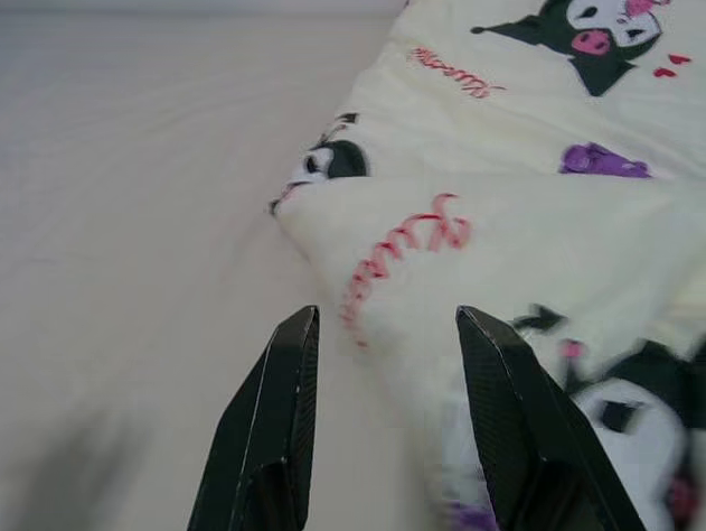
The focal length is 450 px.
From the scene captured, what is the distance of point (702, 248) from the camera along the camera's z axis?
0.269 meters

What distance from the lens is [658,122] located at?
1.410 ft

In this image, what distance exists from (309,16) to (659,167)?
69.7 cm

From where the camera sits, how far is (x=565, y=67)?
1.673ft

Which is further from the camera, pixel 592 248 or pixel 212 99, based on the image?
pixel 212 99

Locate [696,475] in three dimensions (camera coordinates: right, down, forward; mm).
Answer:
(157, 96, 208)

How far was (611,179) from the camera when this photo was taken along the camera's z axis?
316 millimetres

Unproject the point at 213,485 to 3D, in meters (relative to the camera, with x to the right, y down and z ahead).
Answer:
(-0.020, 0.031, 0.064)

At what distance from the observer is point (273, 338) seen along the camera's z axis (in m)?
0.092

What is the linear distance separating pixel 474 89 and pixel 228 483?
20.92 inches

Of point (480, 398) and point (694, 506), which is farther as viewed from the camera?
point (694, 506)

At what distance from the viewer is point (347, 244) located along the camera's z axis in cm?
36.0

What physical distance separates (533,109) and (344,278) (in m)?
0.287

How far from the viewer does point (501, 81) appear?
1.695 ft

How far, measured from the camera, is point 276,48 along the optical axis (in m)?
0.809

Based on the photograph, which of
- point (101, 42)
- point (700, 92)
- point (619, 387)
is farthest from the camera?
point (101, 42)

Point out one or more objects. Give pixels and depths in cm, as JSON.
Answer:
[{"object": "blanket", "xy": [487, 245], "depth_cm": 30.0}]

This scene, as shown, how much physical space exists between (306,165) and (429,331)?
0.263 metres
